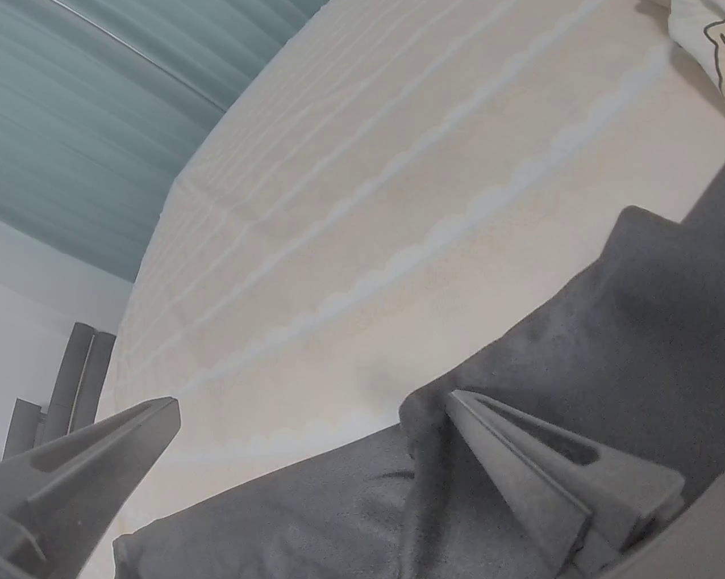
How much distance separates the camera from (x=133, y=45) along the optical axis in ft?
2.510

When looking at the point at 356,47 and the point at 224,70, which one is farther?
the point at 224,70

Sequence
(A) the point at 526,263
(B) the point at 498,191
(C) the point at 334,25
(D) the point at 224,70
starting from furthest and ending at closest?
(D) the point at 224,70 → (C) the point at 334,25 → (B) the point at 498,191 → (A) the point at 526,263

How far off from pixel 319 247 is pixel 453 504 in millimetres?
183

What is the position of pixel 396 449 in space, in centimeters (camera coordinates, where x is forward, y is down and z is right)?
(12.4, 7.0, 1.7)

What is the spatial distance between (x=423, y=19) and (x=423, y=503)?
422mm

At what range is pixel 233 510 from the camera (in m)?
0.162

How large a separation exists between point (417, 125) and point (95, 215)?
2.165 meters

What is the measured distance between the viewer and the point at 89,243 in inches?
60.07

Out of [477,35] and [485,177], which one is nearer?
[485,177]

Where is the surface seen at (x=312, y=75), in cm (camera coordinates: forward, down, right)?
(39.8, -34.6, -6.9)

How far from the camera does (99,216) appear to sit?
4.602 ft

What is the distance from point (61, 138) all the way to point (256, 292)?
1.862 meters

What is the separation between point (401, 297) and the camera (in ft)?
0.544

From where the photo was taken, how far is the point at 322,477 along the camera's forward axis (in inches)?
5.43

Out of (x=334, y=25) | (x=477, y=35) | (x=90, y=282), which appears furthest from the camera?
(x=90, y=282)

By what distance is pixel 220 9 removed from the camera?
31.29 inches

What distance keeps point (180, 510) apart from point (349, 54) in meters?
0.583

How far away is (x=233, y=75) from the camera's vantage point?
104.3 cm

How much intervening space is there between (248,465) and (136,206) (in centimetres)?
195.2

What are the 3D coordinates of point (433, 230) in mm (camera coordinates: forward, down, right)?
(168, -33, 42)

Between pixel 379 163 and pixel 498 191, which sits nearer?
pixel 498 191

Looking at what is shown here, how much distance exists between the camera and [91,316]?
5.044 feet
